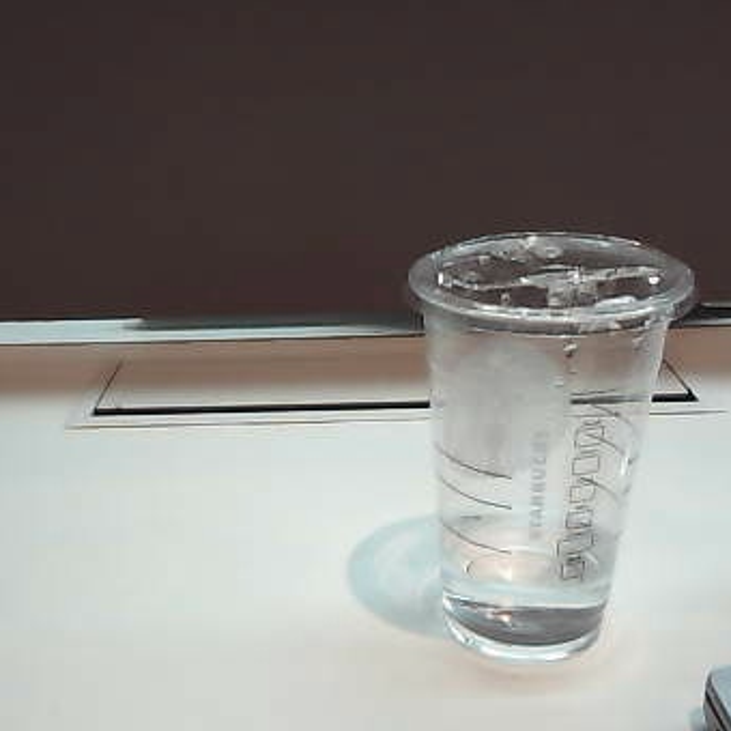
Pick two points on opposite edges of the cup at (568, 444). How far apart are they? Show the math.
Real span: about 15.6 cm
Endpoints: (546, 232), (589, 643)
Span in pixels = sqrt((589 - 546)^2 + (643 - 232)^2) = 413 px
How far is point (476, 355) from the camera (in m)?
0.319
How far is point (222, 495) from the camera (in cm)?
51.1
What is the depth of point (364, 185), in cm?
65.1
